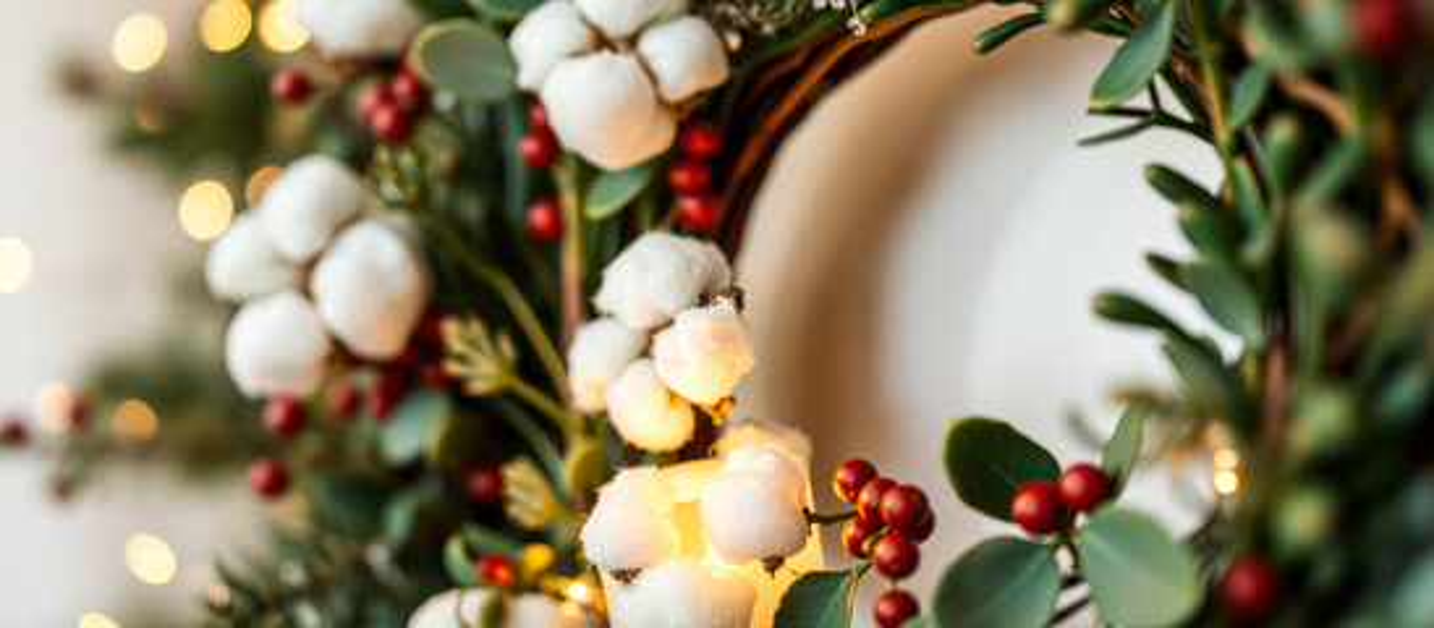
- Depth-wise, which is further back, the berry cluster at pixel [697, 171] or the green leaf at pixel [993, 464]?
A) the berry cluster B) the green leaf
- A
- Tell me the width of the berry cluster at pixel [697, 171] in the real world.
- 1.1 cm
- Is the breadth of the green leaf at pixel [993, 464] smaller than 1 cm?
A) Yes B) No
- B
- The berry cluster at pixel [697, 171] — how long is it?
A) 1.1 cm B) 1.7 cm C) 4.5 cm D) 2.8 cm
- D
